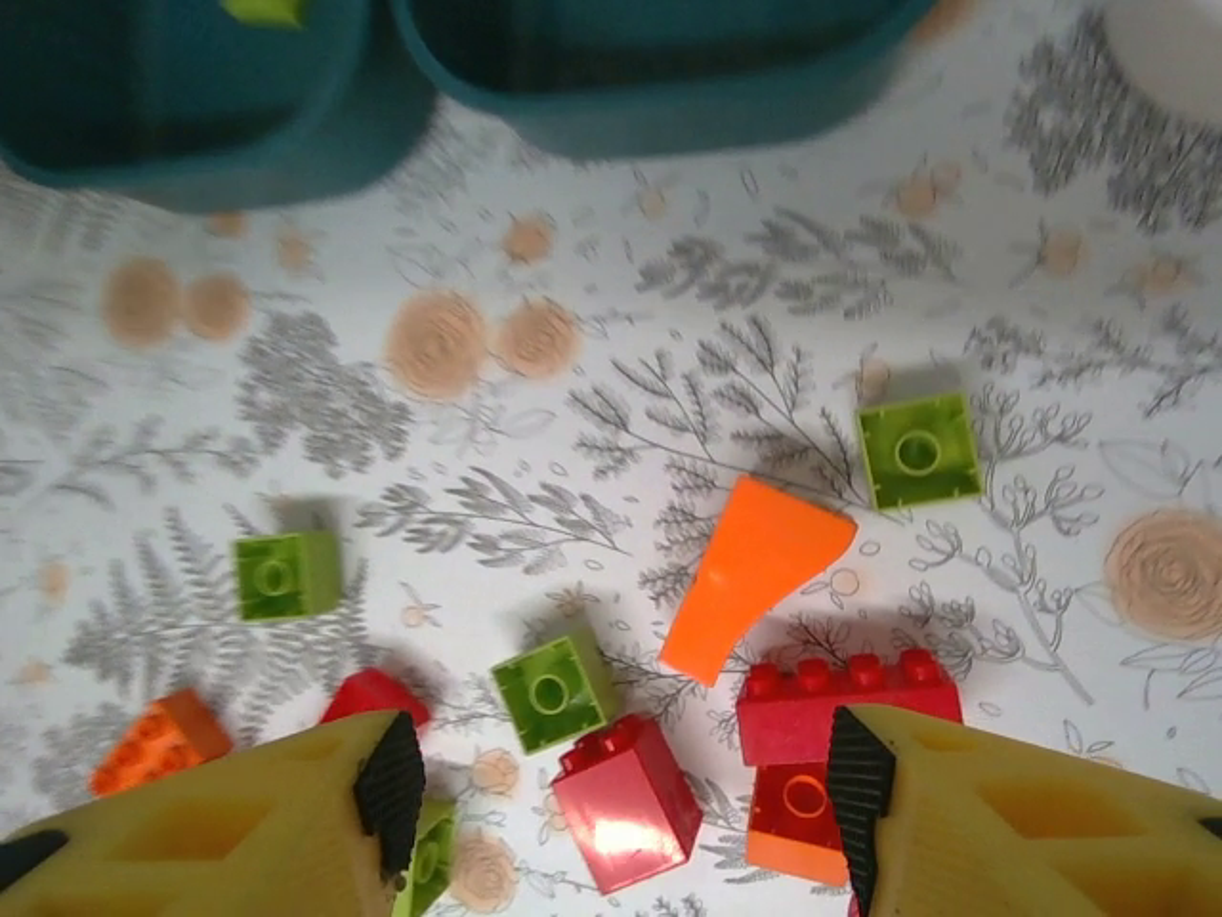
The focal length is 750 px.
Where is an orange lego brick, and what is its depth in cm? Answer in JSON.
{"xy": [774, 543], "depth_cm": 22.3}
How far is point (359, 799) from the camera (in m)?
0.073
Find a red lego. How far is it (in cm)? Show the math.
Pixel: (625, 797)
Edges: (570, 830), (682, 776)
Size in the image = √((682 - 570)² + (830 - 776)²) = 124 px
Real size ≈ 4.1 cm
Depth = focal length × real size / size in the image = 750 × 4.1 / 124 = 24.8 cm
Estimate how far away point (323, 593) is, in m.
0.280
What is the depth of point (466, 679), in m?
0.280
